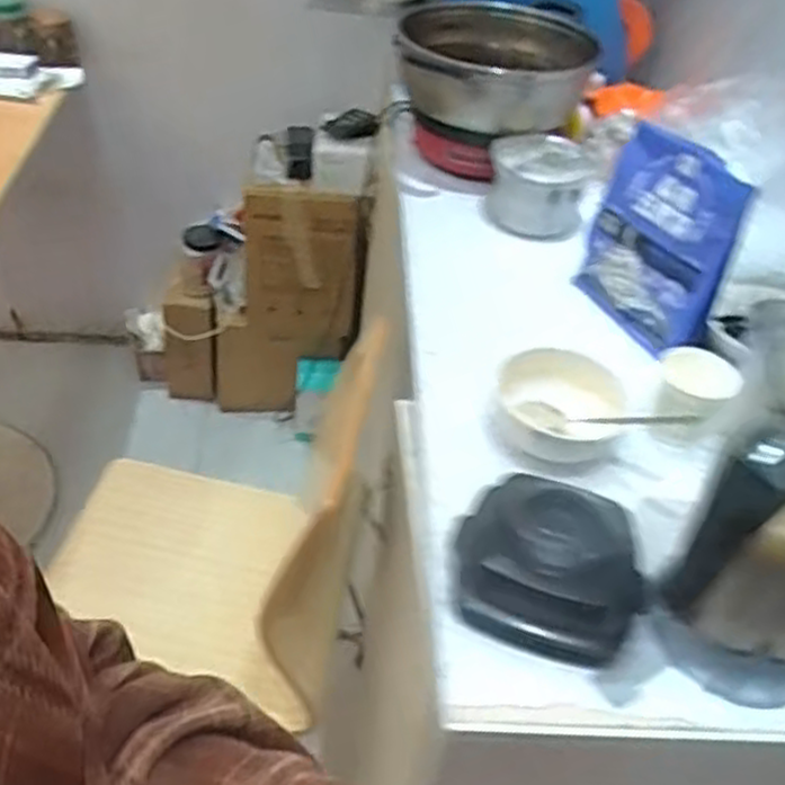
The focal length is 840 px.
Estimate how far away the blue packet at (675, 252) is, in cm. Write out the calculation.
Edge pixels: (704, 147), (635, 339)
True size ~ 22.9 cm
Size in pixels = sqrt((704 - 635)**2 + (339 - 147)**2) = 204 px
Depth = focal length * true size / size in pixels = 840 * 22.9 / 204 = 94.3 cm
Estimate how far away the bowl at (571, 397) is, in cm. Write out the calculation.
Edge pixels: (491, 409), (627, 409)
True size ~ 13.2 cm
Size in pixels = 627 - 491 = 136 px
Depth = focal length * true size / size in pixels = 840 * 13.2 / 136 = 81.5 cm
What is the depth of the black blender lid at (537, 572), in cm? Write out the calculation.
Edge pixels: (550, 479), (550, 659)
True size ~ 14.2 cm
Size in pixels = 659 - 479 = 180 px
Depth = focal length * true size / size in pixels = 840 * 14.2 / 180 = 66.3 cm
